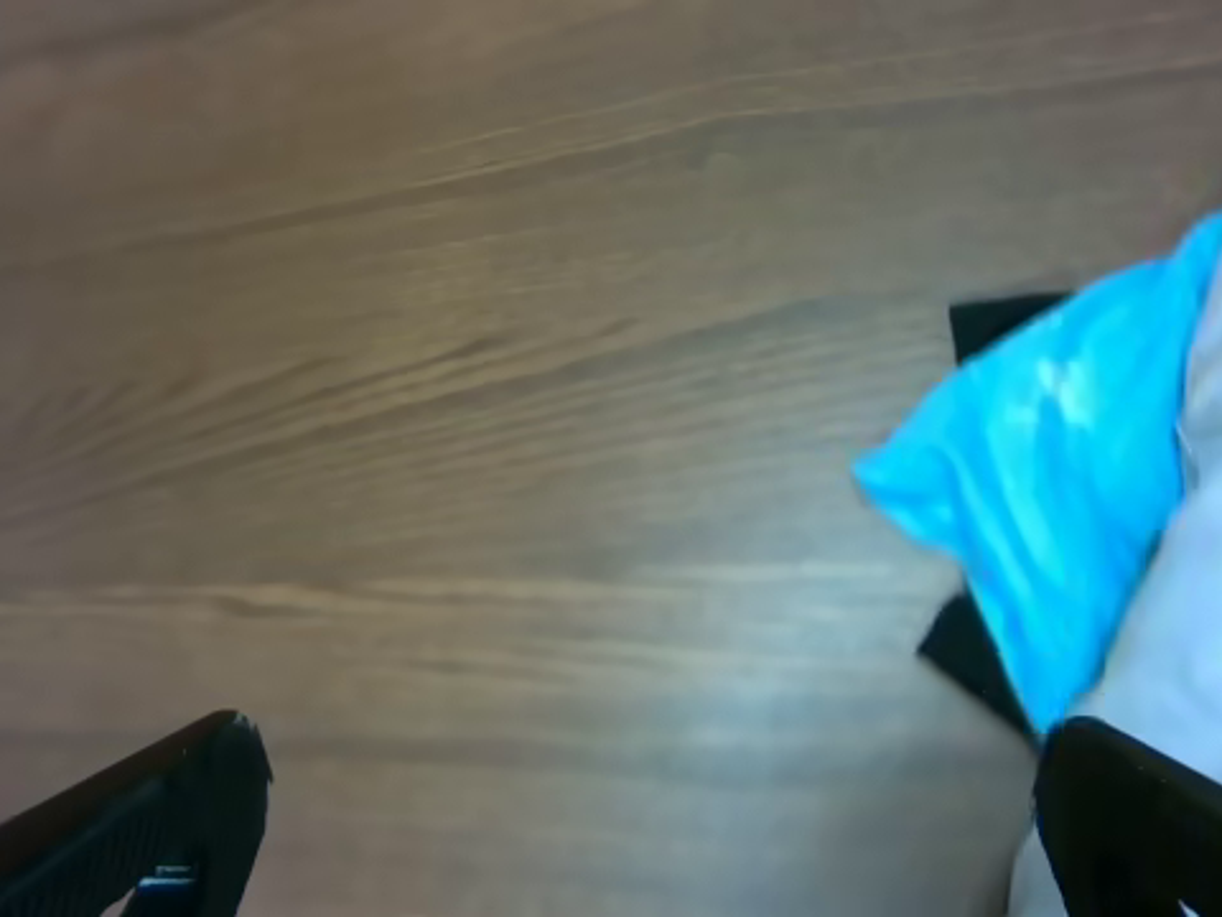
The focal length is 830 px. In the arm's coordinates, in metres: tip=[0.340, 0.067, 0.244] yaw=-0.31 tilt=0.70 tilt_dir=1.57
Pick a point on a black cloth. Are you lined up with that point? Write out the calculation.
Black cloth: pixel (1001, 327)
Spot straight below the gripper: (809, 685)
Error right in the picture: about 0.085 m
Error up in the picture: about 0.148 m
Picture right, in the arm's axes = (cos(yaw), sin(yaw)) = (cos(-0.31), sin(-0.31)) = (0.952, -0.305)
Picture up, in the arm's axes = (-sin(yaw), cos(yaw)) = (0.305, 0.952)
Move = error right * picture right + error up * picture up = 0.085 * (0.952, -0.305) + 0.148 * (0.305, 0.952) = (0.126, 0.115) m
Target = tip + move = (0.340, 0.067) + (0.126, 0.115) = (0.466, 0.182) m
Length of the move = sqrt(0.126^2 + 0.115^2) = 0.171 m
Lined up (within 0.02 m)? 0.171 >= 0.02, so no
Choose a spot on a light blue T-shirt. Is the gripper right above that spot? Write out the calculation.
Light blue T-shirt: pixel (1065, 485)
Spot straight below the gripper: (809, 685)
Error right in the picture: about 0.100 m
Error up in the picture: about 0.076 m
Picture right, in the arm's axes = (cos(yaw), sin(yaw)) = (cos(-0.31), sin(-0.31)) = (0.952, -0.305)
Picture up, in the arm's axes = (-sin(yaw), cos(yaw)) = (0.305, 0.952)
Move = error right * picture right + error up * picture up = 0.100 * (0.952, -0.305) + 0.076 * (0.305, 0.952) = (0.118, 0.042) m
Target = tip + move = (0.340, 0.067) + (0.118, 0.042) = (0.458, 0.109) m
Length of the move = sqrt(0.118^2 + 0.042^2) = 0.125 m
Lined up (within 0.02 m)? 0.125 >= 0.02, so no
